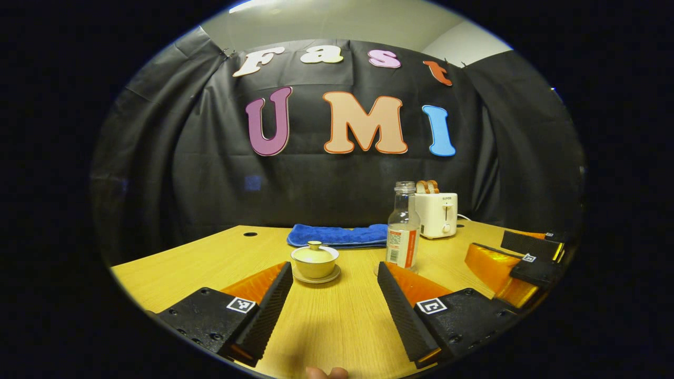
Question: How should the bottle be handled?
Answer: Gently, keeping it upright

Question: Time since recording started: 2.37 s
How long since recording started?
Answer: 2.37 s

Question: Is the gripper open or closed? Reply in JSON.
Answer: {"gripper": "open"}

Question: Check whether the folded blue towel near column 339, row 236 lies at a greater depth than the pale lidded teacup near column 315, row 257. (yes/no)
Answer: yes

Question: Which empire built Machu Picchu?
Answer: The Inca Empire built Machu Picchu.

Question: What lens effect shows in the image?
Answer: Fisheye distortion with dark edges

